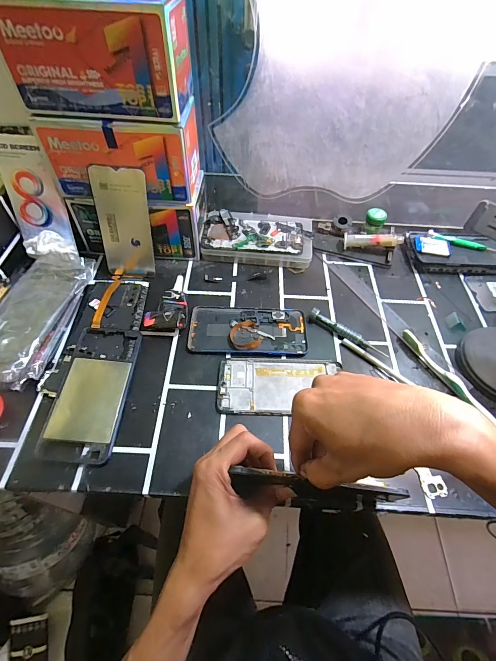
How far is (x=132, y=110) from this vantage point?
366mm

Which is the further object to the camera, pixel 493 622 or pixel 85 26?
pixel 493 622

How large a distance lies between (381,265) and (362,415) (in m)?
0.384

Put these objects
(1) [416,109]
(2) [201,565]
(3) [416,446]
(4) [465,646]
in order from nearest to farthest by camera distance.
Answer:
(3) [416,446] < (2) [201,565] < (1) [416,109] < (4) [465,646]

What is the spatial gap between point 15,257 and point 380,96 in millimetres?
545

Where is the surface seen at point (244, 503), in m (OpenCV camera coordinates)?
(-0.003, 0.142, 0.275)

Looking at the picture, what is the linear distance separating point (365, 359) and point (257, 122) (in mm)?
351

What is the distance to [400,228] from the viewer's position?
56.6 cm

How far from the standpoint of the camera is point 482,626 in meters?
0.873

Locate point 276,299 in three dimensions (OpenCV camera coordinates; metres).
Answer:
(0.041, -0.045, 0.482)

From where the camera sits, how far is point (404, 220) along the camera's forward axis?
58.4cm

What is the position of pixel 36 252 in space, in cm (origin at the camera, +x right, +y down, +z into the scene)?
(-30.0, -11.0, 47.3)

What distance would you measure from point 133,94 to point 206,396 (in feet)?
1.107

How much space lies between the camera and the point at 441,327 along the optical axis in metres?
0.462

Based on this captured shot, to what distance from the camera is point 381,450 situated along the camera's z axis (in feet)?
0.634

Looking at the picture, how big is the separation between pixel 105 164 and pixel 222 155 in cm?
16.8

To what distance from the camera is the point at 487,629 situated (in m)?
0.868

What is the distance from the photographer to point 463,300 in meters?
0.490

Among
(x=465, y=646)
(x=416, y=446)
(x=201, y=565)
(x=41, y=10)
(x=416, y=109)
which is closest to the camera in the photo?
(x=416, y=446)

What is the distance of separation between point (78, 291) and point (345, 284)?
37.9cm

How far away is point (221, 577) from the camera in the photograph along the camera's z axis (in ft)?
0.837

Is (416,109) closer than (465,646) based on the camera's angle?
Yes

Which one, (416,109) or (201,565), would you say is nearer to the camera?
(201,565)
